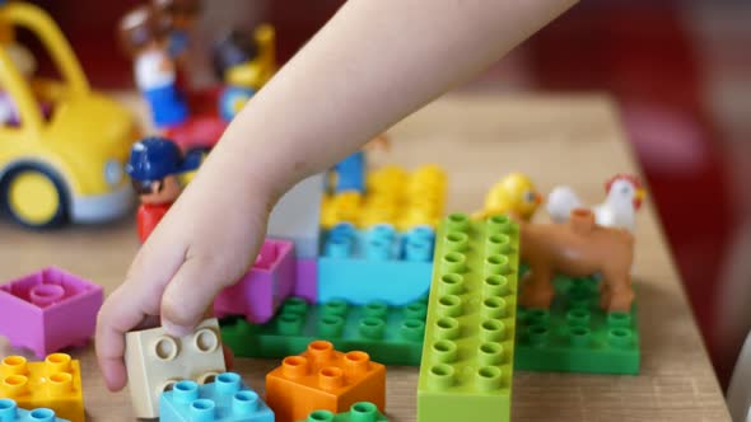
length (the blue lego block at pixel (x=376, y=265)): 5.8 cm.
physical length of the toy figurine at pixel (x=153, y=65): 7.1 cm.
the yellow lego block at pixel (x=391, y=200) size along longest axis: 7.2 cm.
